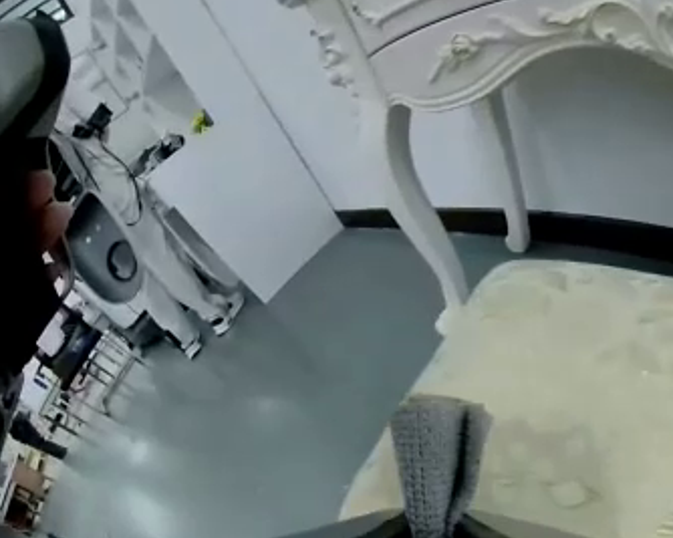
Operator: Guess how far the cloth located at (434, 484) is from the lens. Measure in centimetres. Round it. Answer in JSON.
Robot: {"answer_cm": 7}
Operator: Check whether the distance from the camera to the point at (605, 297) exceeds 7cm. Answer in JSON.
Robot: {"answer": true}
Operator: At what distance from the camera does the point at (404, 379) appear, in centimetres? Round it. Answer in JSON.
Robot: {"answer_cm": 77}
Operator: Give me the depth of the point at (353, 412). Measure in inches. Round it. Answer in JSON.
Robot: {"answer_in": 31}
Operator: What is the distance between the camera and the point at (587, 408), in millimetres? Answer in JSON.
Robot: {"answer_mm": 98}
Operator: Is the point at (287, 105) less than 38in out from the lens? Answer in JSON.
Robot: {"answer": false}
